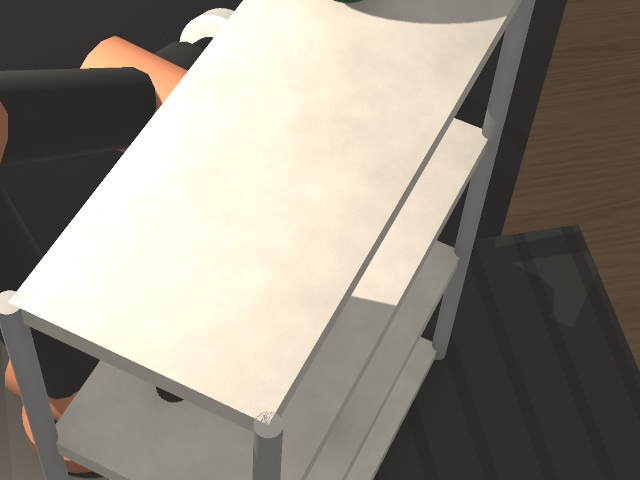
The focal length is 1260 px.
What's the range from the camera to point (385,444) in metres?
~1.26 meters
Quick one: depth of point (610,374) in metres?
~1.34 meters
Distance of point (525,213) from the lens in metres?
~2.23 meters
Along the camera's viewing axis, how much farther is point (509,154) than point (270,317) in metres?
~0.90 meters
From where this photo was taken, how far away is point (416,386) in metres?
~1.30 meters
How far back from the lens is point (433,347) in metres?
~1.33 meters
